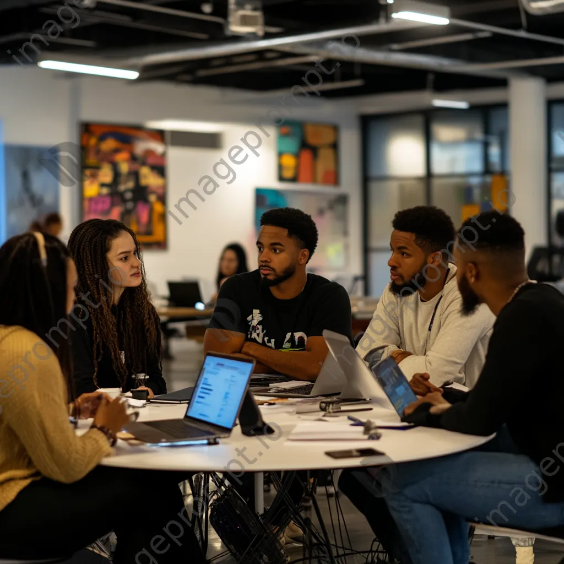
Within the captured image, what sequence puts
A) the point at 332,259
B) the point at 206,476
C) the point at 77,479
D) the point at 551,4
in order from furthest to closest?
the point at 332,259 > the point at 551,4 > the point at 206,476 > the point at 77,479

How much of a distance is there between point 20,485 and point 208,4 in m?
7.29

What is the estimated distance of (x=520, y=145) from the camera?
36.2 ft

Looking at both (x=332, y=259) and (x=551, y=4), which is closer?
(x=551, y=4)

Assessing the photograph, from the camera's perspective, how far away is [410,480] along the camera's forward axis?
232 cm

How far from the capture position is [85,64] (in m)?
8.36

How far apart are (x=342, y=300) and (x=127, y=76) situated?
6.10 m

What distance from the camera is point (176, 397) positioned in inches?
120

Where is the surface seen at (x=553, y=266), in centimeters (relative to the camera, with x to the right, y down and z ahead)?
(386, -22, 1218)

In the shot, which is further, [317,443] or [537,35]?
[537,35]

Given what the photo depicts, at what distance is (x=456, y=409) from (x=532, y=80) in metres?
9.51

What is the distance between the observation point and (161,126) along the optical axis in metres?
11.6

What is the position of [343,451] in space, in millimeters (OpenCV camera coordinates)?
(156, 432, 2178)

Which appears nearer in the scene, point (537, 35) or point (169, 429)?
point (169, 429)

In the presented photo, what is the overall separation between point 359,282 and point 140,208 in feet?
12.9

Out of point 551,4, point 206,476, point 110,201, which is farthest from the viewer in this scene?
point 110,201

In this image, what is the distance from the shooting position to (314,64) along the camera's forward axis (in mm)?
11336

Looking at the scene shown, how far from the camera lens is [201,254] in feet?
38.9

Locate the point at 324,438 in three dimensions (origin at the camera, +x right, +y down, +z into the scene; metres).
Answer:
(0.12, 0.43, 2.36)

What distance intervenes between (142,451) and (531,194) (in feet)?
31.3

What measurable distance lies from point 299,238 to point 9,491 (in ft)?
6.22

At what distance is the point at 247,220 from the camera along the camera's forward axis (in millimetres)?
12375

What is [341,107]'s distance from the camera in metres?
13.5
